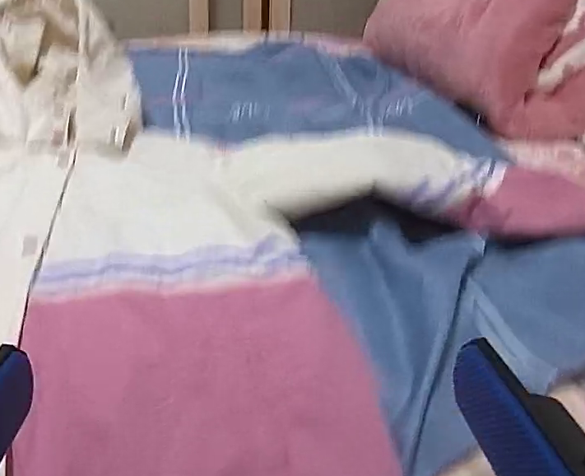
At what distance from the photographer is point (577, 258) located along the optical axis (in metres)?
0.462

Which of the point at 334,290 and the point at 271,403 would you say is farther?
the point at 334,290

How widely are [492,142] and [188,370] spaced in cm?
57.2

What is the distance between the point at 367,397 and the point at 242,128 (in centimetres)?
48.8

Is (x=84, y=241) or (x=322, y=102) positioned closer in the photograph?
(x=84, y=241)

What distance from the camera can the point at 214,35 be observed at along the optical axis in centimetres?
121.9

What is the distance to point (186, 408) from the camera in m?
0.302

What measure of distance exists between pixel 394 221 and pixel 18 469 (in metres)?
0.392

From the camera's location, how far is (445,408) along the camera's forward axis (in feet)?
1.126

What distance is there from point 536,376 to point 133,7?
4.041 ft

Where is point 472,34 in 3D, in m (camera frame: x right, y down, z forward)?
(0.320, -0.345, 0.792)

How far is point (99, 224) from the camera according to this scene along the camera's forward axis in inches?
18.04

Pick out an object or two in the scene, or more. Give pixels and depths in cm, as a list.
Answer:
- rolled pink quilt (517, 26): 76.4 cm

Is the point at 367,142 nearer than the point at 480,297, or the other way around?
the point at 480,297

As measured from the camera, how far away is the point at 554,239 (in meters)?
0.486

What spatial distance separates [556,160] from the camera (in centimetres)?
71.6

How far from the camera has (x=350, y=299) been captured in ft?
1.368

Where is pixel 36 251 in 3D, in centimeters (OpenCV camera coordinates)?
(-22.8, 1.5, 41.3)
